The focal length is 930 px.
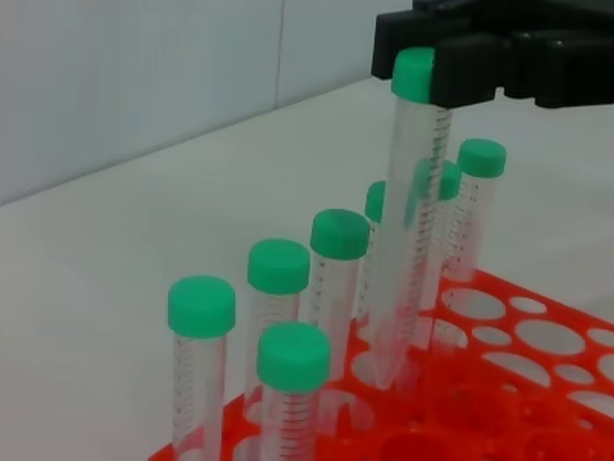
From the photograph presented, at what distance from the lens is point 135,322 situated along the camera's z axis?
1.574ft

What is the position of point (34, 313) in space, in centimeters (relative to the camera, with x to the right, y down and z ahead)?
(-14.1, 4.3, 47.8)

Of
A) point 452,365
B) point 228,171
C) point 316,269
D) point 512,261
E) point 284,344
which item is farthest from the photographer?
point 228,171

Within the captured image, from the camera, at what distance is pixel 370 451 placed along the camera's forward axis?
13.09 inches

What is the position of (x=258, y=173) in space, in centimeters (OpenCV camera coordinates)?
(-3.5, -4.1, 66.7)

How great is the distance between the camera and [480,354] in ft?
1.281

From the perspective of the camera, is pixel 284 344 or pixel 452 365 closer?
pixel 284 344

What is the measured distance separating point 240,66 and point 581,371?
42.0 centimetres

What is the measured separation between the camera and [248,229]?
58.5 cm

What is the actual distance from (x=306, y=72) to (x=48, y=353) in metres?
0.434

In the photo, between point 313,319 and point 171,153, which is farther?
point 171,153

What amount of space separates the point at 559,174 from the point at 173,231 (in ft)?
1.029

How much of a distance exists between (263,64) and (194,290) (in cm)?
49.8

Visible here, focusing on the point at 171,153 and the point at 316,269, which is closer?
the point at 316,269

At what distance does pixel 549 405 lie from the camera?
1.195ft

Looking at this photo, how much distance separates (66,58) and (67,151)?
2.52 inches

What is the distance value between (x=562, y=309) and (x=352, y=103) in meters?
0.425

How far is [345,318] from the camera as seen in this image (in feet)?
1.159

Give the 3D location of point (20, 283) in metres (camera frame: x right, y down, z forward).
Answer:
(-0.156, 0.029, 0.502)

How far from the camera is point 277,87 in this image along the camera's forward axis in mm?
785

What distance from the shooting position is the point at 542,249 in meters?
0.603

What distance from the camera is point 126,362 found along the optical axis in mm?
450

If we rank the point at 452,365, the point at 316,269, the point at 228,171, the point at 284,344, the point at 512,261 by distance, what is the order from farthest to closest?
the point at 228,171 → the point at 512,261 → the point at 452,365 → the point at 316,269 → the point at 284,344
